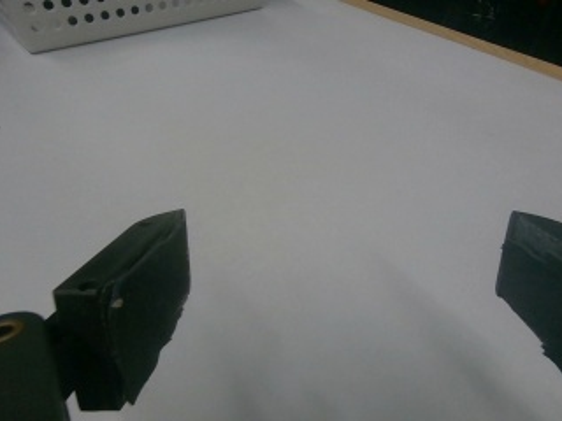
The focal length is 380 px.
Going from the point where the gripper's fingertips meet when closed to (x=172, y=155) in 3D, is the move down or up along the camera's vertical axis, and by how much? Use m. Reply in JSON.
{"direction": "up", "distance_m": 0.043}

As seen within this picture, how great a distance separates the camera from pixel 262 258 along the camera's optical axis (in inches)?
7.74

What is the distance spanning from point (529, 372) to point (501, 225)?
0.295 feet

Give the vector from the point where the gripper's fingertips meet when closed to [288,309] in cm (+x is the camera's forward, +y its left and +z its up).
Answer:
(6.4, 1.2, -3.9)

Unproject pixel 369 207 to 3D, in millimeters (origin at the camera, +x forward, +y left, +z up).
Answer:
(225, -53, 2)

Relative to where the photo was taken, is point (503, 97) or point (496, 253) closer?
point (496, 253)

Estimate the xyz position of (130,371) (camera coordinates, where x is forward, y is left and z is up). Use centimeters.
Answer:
(7.0, 2.7, -2.9)

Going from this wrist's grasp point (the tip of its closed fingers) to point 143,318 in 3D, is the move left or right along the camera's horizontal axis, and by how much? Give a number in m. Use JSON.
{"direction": "left", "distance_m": 0.042}

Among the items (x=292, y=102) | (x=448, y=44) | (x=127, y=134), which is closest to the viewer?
(x=127, y=134)

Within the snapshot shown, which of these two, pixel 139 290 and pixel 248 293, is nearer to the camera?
pixel 139 290

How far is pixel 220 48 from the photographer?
1.286ft

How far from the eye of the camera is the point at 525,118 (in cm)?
30.5

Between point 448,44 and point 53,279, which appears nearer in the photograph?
point 53,279

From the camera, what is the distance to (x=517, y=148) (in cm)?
27.3

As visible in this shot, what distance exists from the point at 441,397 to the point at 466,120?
0.755 feet

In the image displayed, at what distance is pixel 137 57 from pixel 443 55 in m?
0.31

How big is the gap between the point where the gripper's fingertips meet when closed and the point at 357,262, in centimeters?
8.9

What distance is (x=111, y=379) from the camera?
6.8 cm

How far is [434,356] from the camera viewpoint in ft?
0.52

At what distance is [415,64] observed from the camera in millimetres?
376

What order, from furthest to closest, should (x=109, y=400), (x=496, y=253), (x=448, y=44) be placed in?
(x=448, y=44)
(x=496, y=253)
(x=109, y=400)

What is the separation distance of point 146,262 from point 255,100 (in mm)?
260

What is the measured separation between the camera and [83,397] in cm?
7.0

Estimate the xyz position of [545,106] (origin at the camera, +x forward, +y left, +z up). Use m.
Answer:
(0.320, -0.233, 0.092)

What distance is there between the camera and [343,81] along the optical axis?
13.56 inches

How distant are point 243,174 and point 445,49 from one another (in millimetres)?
300

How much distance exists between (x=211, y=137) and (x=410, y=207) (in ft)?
0.47
